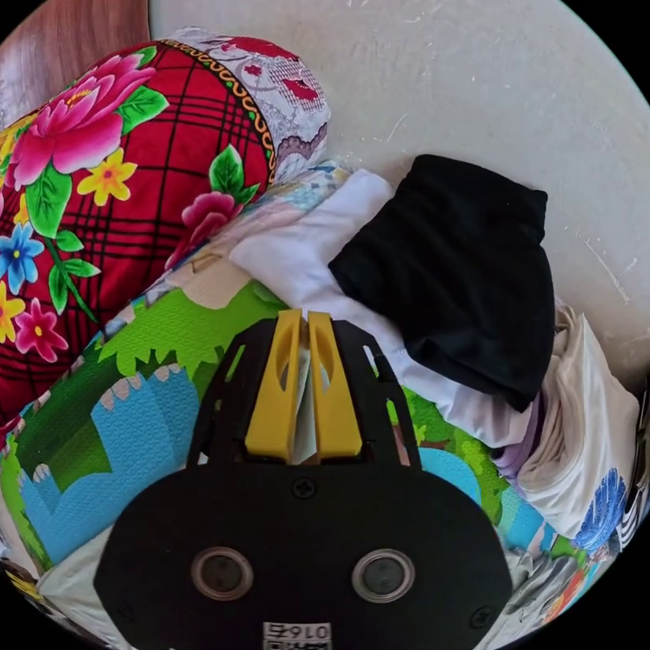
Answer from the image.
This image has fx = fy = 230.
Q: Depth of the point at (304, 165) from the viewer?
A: 36.8 cm
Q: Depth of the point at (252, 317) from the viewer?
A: 24.7 cm
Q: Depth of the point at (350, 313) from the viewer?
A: 25.1 cm
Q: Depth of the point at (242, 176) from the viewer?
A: 24.8 cm
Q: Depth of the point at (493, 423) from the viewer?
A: 19.6 cm
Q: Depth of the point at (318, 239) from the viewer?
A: 29.2 cm
